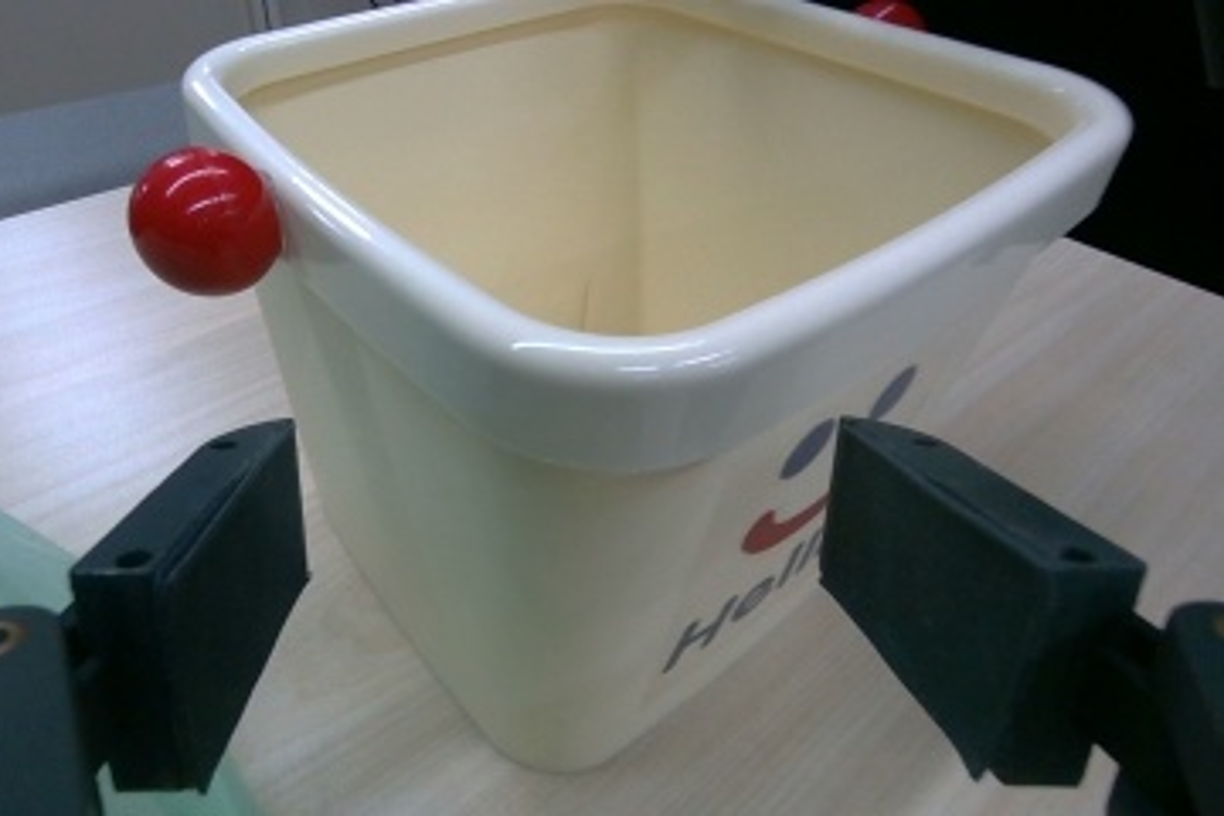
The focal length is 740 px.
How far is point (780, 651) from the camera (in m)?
0.225
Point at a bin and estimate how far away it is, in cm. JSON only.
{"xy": [668, 222], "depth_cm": 24.2}
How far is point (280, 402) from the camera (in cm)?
30.2
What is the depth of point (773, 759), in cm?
20.1
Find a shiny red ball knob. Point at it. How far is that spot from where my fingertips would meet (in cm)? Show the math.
Where the fingertips would meet: pixel (569, 457), depth ≈ 11.4 cm
Shiny red ball knob: pixel (202, 222), depth ≈ 12.3 cm
Forward = object depth − fingertip depth = 12.3 − 11.4 = 0.9 cm
Right of the fingertips ≈ -6.1 cm
Down from the fingertips ≈ -3.9 cm
Distance = √(forward² + right² + down²) = √(0.9² + (-6.1)² + (-3.9)²) = 7.3 cm
